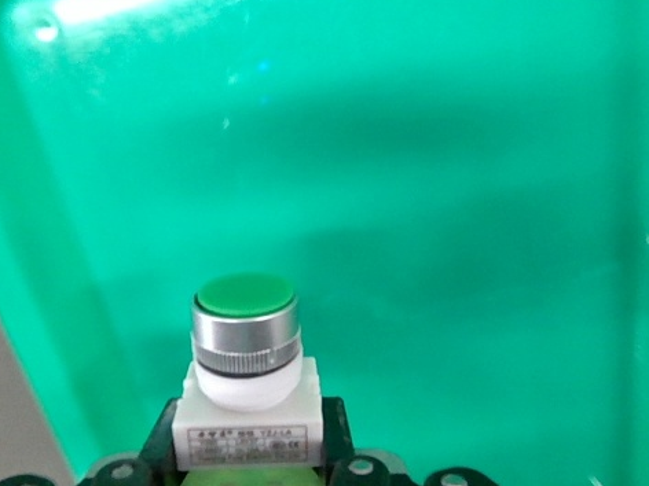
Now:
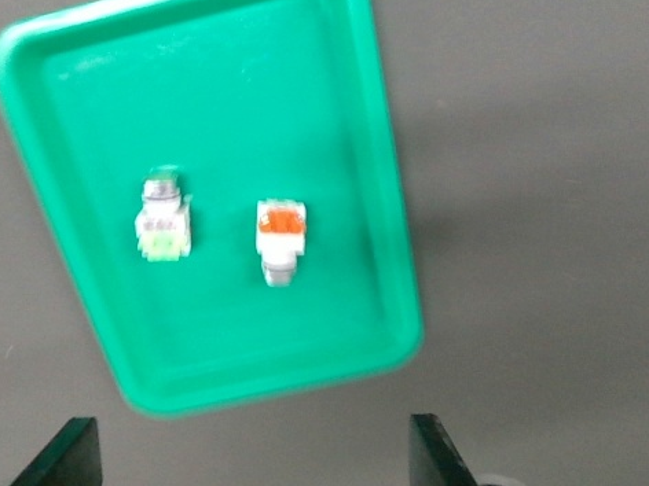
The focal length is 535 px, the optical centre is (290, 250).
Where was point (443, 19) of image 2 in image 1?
out of view
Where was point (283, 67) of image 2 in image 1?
[522, 26]
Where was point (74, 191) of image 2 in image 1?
[65, 277]
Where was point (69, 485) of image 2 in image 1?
on the gripper
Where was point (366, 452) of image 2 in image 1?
out of view
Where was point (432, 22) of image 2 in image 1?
out of view
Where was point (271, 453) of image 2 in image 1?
out of view
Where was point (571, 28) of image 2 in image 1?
out of view
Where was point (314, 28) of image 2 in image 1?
out of view
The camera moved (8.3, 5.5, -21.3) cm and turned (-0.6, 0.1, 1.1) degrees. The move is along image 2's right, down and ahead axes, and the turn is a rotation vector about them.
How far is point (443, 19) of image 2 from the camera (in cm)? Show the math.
Same point in image 1: out of view, so can't triangulate
Estimated depth ≈ 38.6 cm
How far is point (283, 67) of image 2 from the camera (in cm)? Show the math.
Same point in image 1: (522, 26)
Lens distortion: small
With the camera's turn undone = (522, 26) rotated by (0.6, -0.1, -1.1) degrees = (518, 15)
Shift in x = 518 - 283 = 235 px
Pixels from centre = 518 - 290 = 228 px
Depth = (focal length × move right - pixels from centre × move ahead) / shift = (535 × 8.3 - 228 × (-21.3)) / 235 = (4440.5 - (-4856.4)) / 235 = 9296.9 / 235 = 39.6 cm
